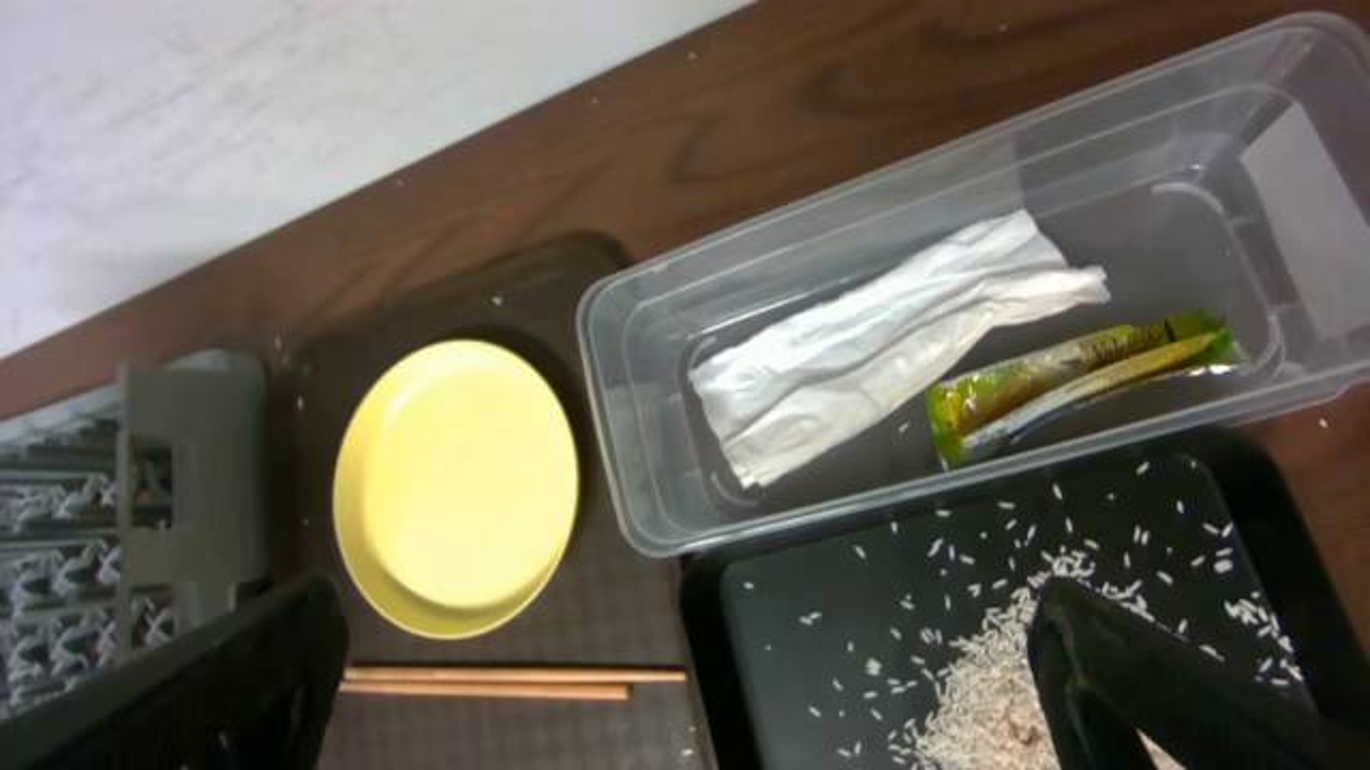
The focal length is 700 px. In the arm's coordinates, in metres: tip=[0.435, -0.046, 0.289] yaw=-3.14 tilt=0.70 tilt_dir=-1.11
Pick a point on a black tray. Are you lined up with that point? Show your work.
Black tray: at (805, 574)
Spot straight below the gripper: (873, 548)
Offset right in the image ≈ -0.036 m
Offset up in the image ≈ -0.014 m
Image right, in the arm's axes = (cos(yaw), sin(yaw)) = (cos(-3.14), sin(-3.14)) = (-1.000, -0.002)
Image up, in the arm's axes = (-sin(yaw), cos(yaw)) = (0.002, -1.000)
Move = offset right * image right + offset up * image up = -0.036 * (-1.000, -0.002) + (-0.014) * (0.002, -1.000) = (0.036, 0.014) m
New position = tip + move = (0.435, -0.046) + (0.036, 0.014) = (0.471, -0.032) m
Distance to move = sqrt(0.036^2 + 0.014^2) = 0.039 m
Lined up (within 0.02 m)? 0.039 >= 0.02, so no
